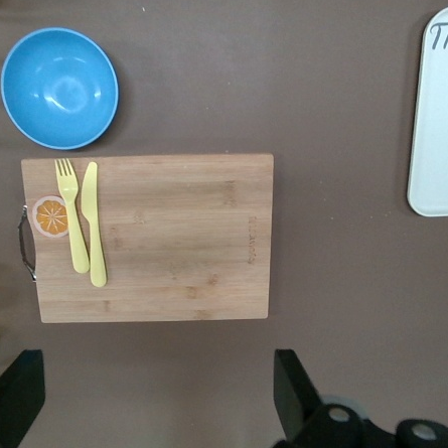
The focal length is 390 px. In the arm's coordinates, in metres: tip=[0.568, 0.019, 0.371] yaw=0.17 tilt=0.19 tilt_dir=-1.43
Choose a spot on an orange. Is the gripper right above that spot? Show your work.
Orange: at (50, 213)
Spot straight below the gripper: (177, 182)
Offset right in the image: about -0.169 m
Offset up in the image: about -0.038 m
Image right, in the arm's axes = (cos(yaw), sin(yaw)) = (cos(0.17), sin(0.17)) = (0.986, 0.169)
Image up, in the arm's axes = (-sin(yaw), cos(yaw)) = (-0.169, 0.986)
Move = offset right * image right + offset up * image up = -0.169 * (0.986, 0.169) + (-0.038) * (-0.169, 0.986) = (-0.160, -0.066) m
New position = tip + move = (0.568, 0.019) + (-0.160, -0.066) = (0.408, -0.047) m
Distance to move = sqrt((-0.160)^2 + (-0.066)^2) = 0.173 m
Lined up (within 0.02 m)? 0.173 >= 0.02, so no
